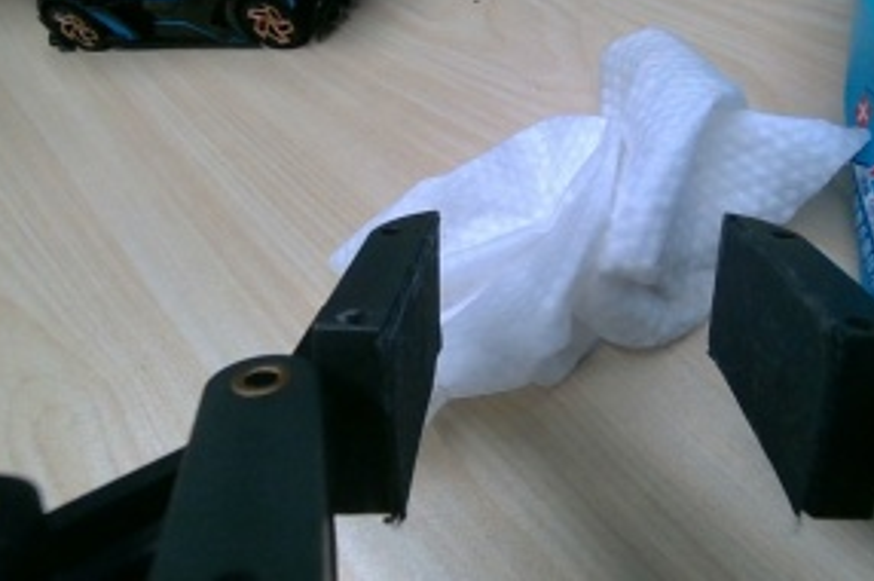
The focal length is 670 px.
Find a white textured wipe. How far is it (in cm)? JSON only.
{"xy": [692, 145], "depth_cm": 11.2}
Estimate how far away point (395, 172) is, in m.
0.191
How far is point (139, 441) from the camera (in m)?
0.152
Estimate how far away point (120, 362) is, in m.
0.167
